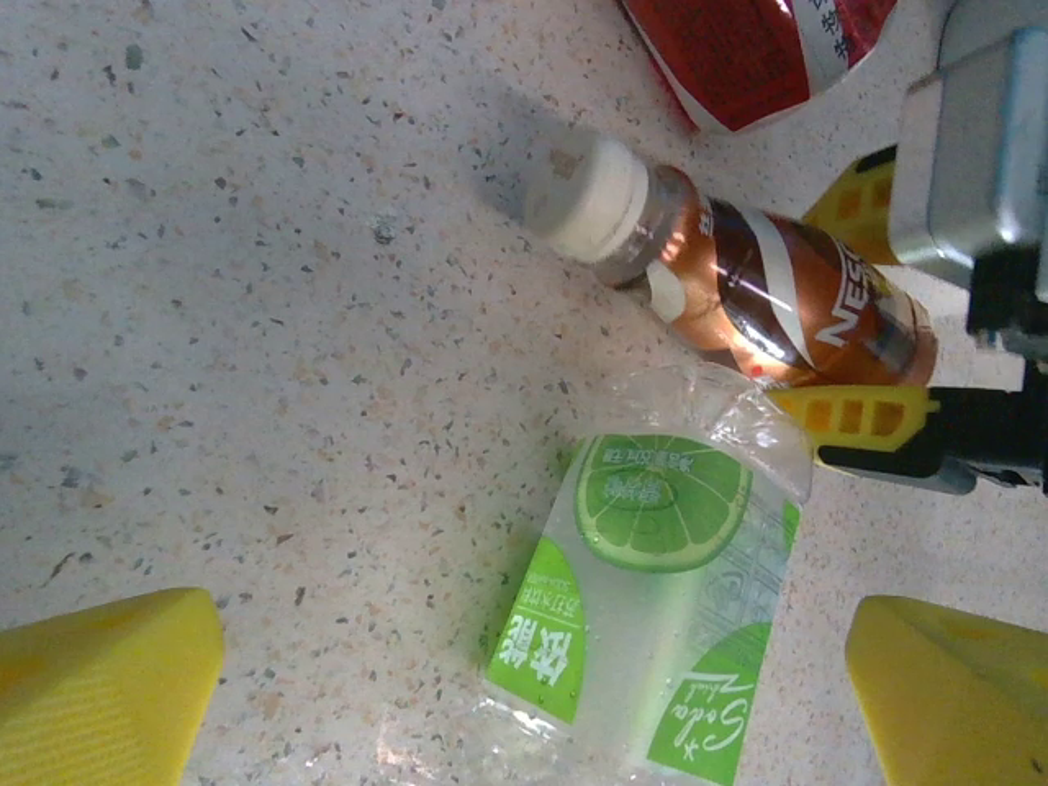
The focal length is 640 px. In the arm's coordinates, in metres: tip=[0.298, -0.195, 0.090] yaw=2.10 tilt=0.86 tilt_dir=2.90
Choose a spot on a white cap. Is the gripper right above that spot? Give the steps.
White cap: at (587, 192)
Where the gripper would land: (333, 558)
Offset right in the image ≈ 0.043 m
Offset up in the image ≈ 0.089 m
Image right, in the arm's axes = (cos(yaw), sin(yaw)) = (cos(2.10), sin(2.10)) = (-0.505, 0.863)
Image up, in the arm's axes = (-sin(yaw), cos(yaw)) = (-0.863, -0.505)
Move = offset right × image right + offset up × image up = 0.043 × (-0.505, 0.863) + 0.089 × (-0.863, -0.505) = (-0.099, -0.008) m
New position = tip + move = (0.298, -0.195) + (-0.099, -0.008) = (0.199, -0.203) m
Length of the move = √((-0.099)² + (-0.008)²) = 0.099 m
Lined up (within 0.02 m)? 0.099 ≥ 0.02, so no
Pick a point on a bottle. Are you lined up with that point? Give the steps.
Bottle: at (773, 298)
Where the gripper would land: (333, 558)
Offset right in the image ≈ 0.107 m
Offset up in the image ≈ 0.070 m
Image right, in the arm's axes = (cos(yaw), sin(yaw)) = (cos(2.10), sin(2.10)) = (-0.505, 0.863)
Image up, in the arm's axes = (-sin(yaw), cos(yaw)) = (-0.863, -0.505)
Move = offset right × image right + offset up × image up = 0.107 × (-0.505, 0.863) + 0.070 × (-0.863, -0.505) = (-0.114, 0.057) m
New position = tip + move = (0.298, -0.195) + (-0.114, 0.057) = (0.184, -0.138) m
Length of the move = √((-0.114)² + 0.057²) = 0.127 m
Lined up (within 0.02 m)? 0.127 ≥ 0.02, so no
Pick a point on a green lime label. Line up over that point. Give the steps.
Green lime label: at (536, 664)
Where the gripper would land: (333, 558)
Offset right in the image ≈ 0.040 m
Offset up in the image ≈ -0.025 m
Image right, in the arm's axes = (cos(yaw), sin(yaw)) = (cos(2.10), sin(2.10)) = (-0.505, 0.863)
Image up, in the arm's axes = (-sin(yaw), cos(yaw)) = (-0.863, -0.505)
Move = offset right × image right + offset up × image up = 0.040 × (-0.505, 0.863) + (-0.025) × (-0.863, -0.505) = (0.001, 0.047) m
New position = tip + move = (0.298, -0.195) + (0.001, 0.047) = (0.299, -0.148) m
Length of the move = √(0.001² + 0.047²) = 0.047 m
Already lined up (within 0.02 m)? 0.047 ≥ 0.02, so no
